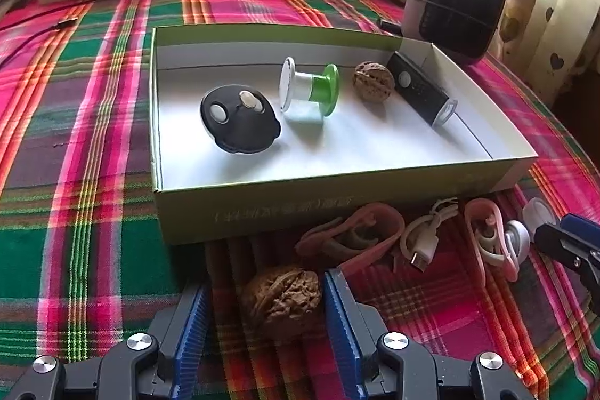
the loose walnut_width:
2.9 centimetres
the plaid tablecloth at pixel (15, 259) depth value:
11.6 centimetres
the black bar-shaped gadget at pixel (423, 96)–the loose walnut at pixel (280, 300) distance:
19.4 centimetres
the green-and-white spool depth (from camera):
19.0 centimetres
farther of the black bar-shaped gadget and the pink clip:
The black bar-shaped gadget
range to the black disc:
15.9 centimetres
